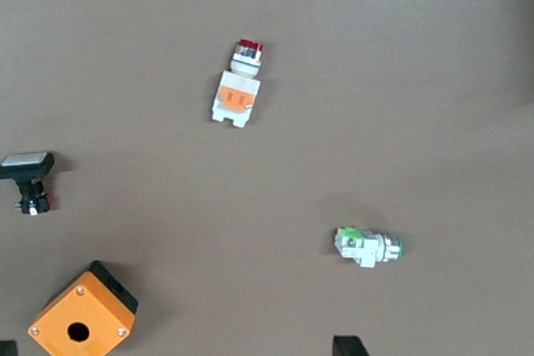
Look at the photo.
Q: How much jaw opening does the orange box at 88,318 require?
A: That'd be about 9.3 cm.
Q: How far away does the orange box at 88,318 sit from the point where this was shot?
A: It's 51.5 cm away.
